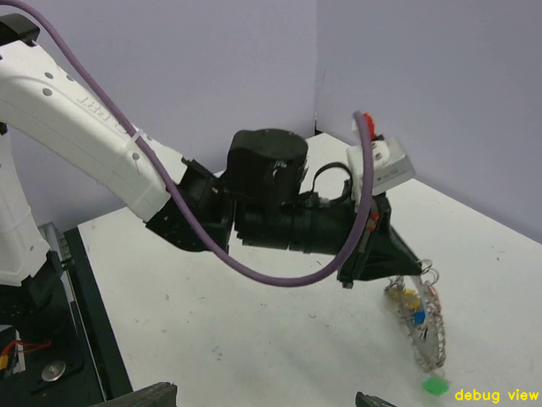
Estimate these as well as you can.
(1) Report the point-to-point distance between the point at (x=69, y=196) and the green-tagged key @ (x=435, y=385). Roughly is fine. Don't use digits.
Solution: Seven hundred twenty-two millimetres
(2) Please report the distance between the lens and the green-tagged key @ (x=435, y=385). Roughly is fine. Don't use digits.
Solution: Four hundred six millimetres
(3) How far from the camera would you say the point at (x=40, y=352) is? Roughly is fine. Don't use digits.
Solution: Four hundred seventy-five millimetres
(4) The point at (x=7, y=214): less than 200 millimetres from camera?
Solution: No
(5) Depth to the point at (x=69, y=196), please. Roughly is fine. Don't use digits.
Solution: Seven hundred fourteen millimetres
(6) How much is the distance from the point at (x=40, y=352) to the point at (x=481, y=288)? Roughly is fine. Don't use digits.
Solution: Six hundred forty-two millimetres
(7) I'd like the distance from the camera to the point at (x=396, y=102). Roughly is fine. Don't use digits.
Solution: Seven hundred seventy-eight millimetres
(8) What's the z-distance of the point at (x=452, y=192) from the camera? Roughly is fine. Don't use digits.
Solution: Seven hundred thirty millimetres
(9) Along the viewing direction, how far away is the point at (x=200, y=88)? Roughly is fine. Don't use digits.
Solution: Seven hundred fifty-eight millimetres
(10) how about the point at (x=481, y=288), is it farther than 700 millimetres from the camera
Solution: No
